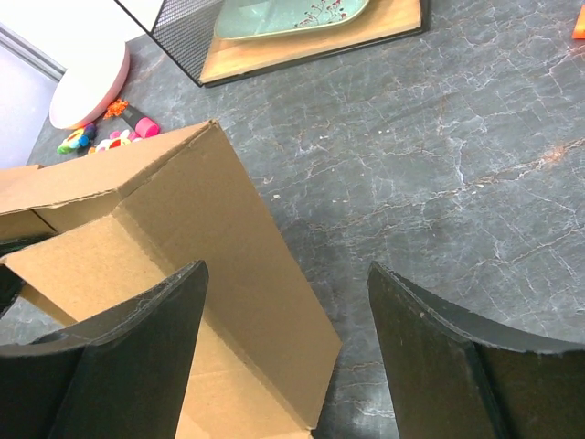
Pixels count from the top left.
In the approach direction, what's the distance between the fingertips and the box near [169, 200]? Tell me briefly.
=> About 2.0 cm, forward only.
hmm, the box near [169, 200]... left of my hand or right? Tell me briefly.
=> left
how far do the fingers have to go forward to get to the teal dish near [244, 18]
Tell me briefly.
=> Roughly 40.5 cm.
